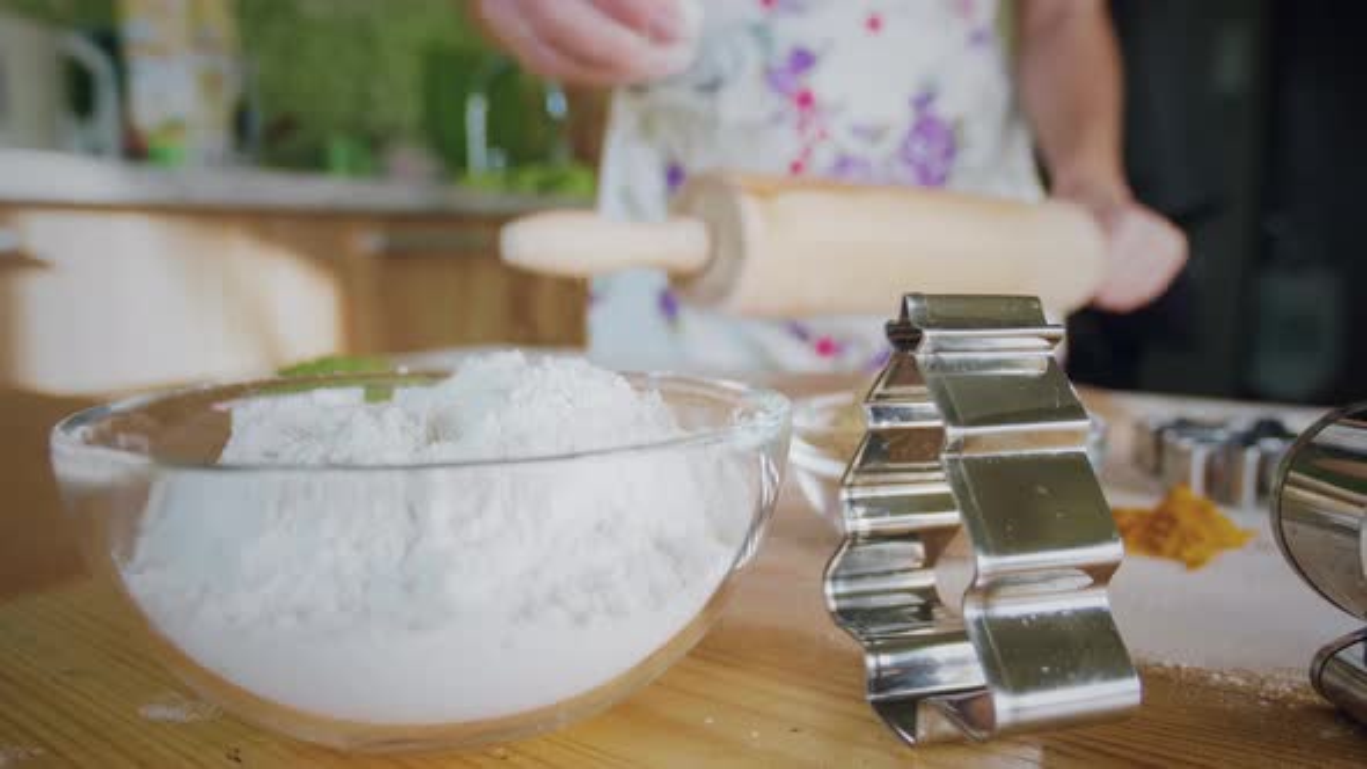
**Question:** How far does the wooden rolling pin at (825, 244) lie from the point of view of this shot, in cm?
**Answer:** 59.4 cm

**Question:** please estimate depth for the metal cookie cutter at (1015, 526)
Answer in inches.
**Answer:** 12.5 in

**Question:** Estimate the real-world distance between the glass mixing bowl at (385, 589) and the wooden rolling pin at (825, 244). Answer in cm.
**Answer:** 32.9 cm

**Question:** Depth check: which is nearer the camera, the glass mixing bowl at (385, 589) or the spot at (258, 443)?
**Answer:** The glass mixing bowl at (385, 589)

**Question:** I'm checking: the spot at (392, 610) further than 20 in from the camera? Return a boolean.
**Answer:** False

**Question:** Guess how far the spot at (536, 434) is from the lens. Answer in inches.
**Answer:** 13.7 in

